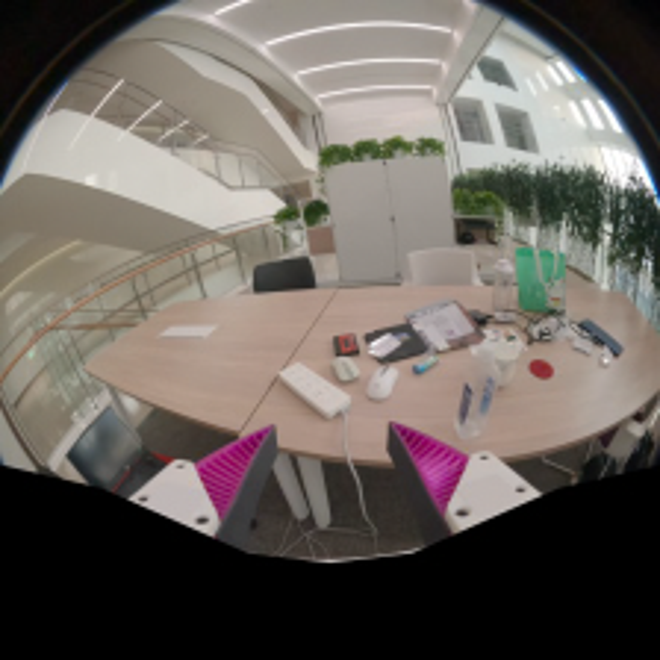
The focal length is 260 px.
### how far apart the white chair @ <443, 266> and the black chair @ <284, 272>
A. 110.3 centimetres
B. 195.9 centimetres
A

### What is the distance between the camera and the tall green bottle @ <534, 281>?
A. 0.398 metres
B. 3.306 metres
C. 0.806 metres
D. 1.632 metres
C

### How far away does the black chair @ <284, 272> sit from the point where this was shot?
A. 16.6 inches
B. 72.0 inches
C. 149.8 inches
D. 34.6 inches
B

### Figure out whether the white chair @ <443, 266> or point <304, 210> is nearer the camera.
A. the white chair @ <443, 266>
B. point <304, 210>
A

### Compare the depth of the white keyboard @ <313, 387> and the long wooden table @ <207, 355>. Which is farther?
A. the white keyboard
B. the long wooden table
B

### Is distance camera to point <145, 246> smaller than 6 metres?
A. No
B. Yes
B

